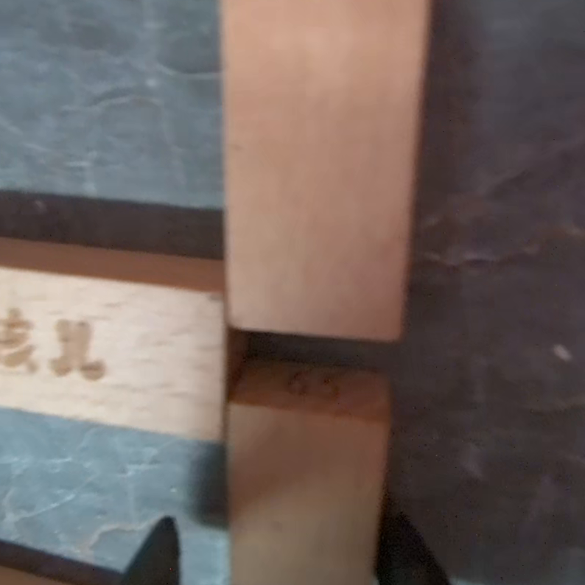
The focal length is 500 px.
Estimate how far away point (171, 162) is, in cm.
8.2
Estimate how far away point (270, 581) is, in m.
0.086
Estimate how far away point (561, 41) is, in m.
0.067
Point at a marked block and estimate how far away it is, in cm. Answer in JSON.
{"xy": [309, 418], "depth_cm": 7.5}
